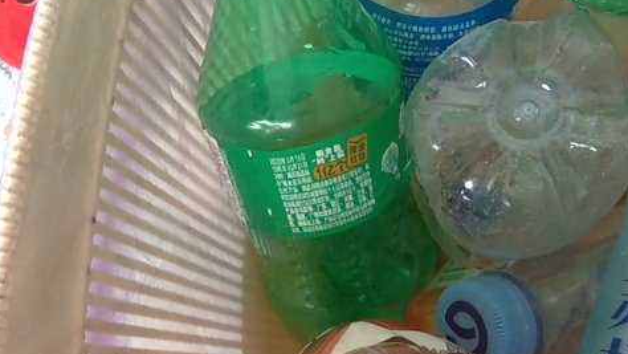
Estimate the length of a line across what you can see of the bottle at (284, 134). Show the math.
Physical span ≈ 5.5 cm
Edge pixels: (213, 148), (399, 112)
Apparent span = √((399 - 213)² + (148 - 112)²) = 189 px
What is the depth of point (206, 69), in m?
0.148
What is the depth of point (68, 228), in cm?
11.0
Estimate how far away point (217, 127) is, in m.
0.148
